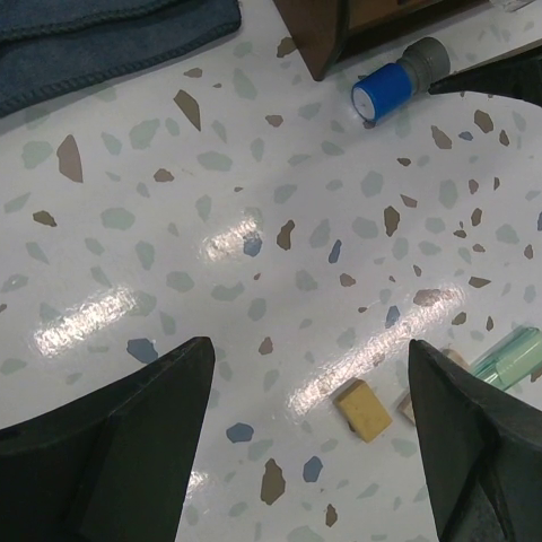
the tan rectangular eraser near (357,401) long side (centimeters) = 3
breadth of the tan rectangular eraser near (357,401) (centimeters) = 2
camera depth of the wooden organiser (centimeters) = 25
